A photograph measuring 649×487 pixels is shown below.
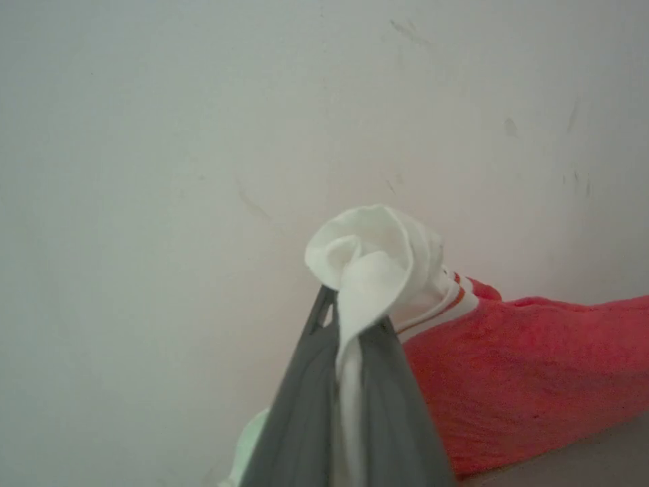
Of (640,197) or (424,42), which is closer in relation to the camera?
(424,42)

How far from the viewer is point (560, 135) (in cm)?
24.7

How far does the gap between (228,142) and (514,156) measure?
21.4 centimetres

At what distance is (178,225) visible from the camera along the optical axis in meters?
0.243

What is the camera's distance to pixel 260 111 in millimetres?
231

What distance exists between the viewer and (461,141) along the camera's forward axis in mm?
232

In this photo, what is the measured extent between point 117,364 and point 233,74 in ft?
0.776

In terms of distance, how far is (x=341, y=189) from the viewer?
0.763ft

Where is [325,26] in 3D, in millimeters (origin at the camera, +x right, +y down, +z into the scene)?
(0, -142, 213)

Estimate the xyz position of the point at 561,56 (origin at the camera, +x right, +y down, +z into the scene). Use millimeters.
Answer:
(187, -149, 237)

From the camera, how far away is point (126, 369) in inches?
10.85

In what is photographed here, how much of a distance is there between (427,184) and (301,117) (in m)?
0.102

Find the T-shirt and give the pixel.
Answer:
(537,351)

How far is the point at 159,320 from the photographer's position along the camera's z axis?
0.256 metres

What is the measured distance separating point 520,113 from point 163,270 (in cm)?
28.6

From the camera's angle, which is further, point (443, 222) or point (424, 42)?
point (443, 222)

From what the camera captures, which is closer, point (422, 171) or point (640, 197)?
point (422, 171)

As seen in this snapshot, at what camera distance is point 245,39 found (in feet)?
0.768
